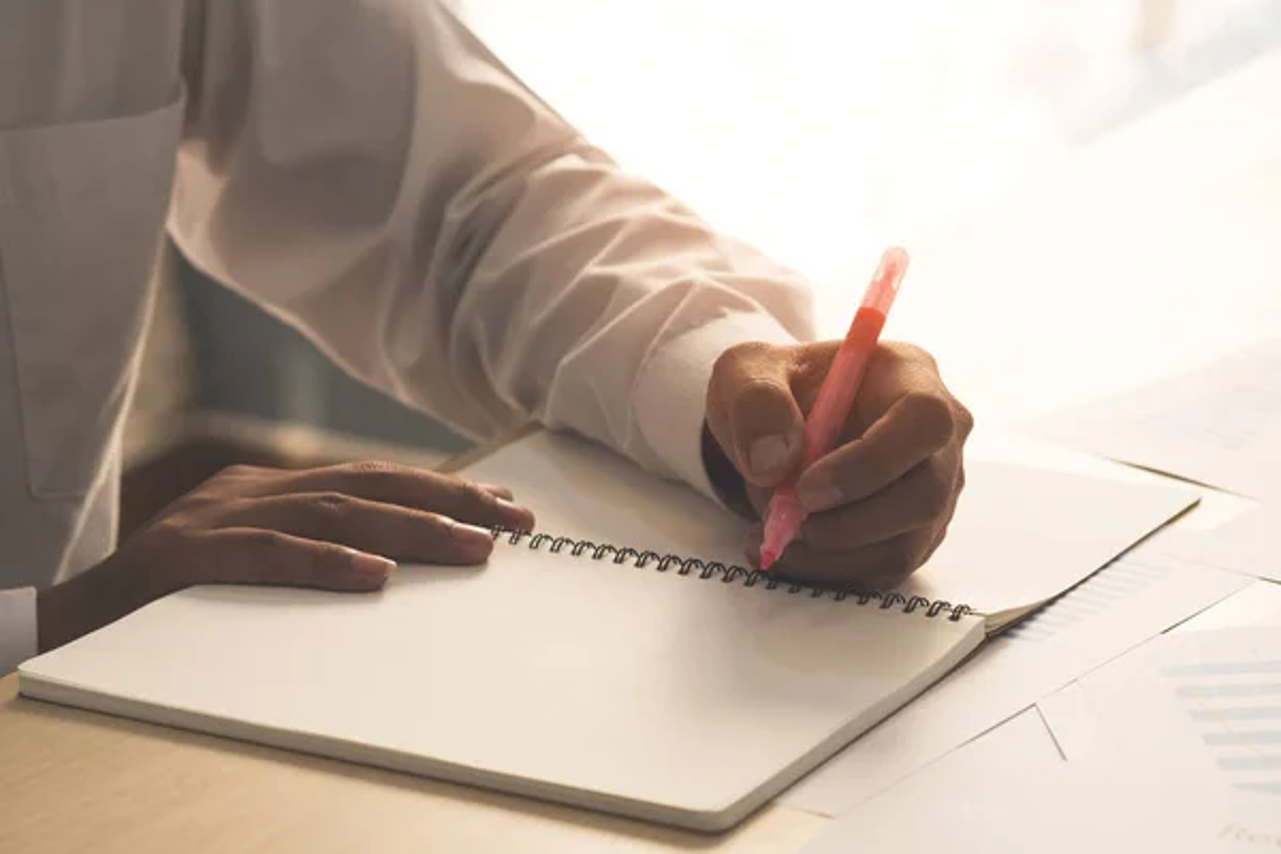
### quick q: the spiral notebook under 60 centimeters from the cam?
A. Yes
B. No
B. No

### Say the depth of the pink pen.
A. 192.0 centimeters
B. 355.6 centimeters
C. 103.7 centimeters
C. 103.7 centimeters

### Given the metal spiral coil and the point at [338, 152], return the one farther from the camera.
A. the metal spiral coil
B. the point at [338, 152]
B. the point at [338, 152]

